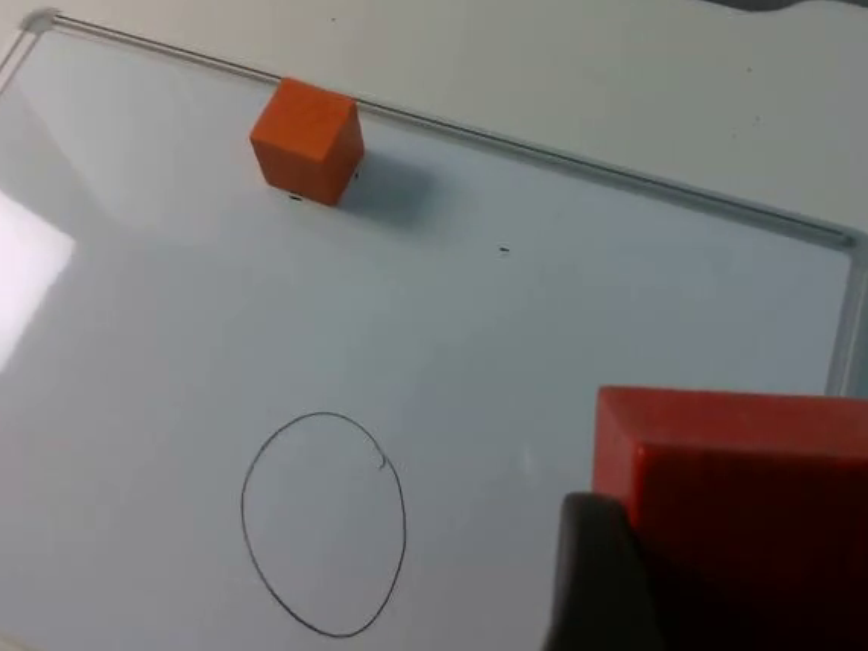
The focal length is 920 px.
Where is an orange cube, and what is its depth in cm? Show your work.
Pixel: (306, 134)
Endpoints: (257, 121), (360, 159)
Span in the image = √((360 − 257)² + (159 − 121)²) = 110 px
Actual span ≈ 6.9 cm
Distance from the camera = focal length × actual span / span in the image = 920 × 6.9 / 110 = 57.7 cm
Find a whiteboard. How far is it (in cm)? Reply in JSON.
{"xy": [172, 308], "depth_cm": 56.2}
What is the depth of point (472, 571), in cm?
48.9
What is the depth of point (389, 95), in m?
0.63
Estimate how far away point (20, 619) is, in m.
0.49
